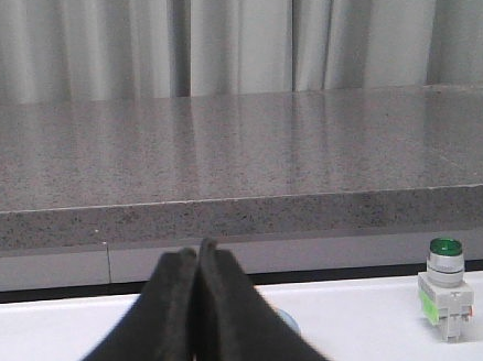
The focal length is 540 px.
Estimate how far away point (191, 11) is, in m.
1.05
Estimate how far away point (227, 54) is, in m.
1.11
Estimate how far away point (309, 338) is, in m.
0.46
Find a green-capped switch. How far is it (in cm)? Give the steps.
Position in the image: (446, 288)
Opposite edges: (433, 240), (457, 339)
Apparent size = sqrt((457 - 433)^2 + (339 - 240)^2) = 102 px
Actual size: about 8.3 cm
Depth = focal length * actual size / apparent size = 540 * 8.3 / 102 = 43.9 cm
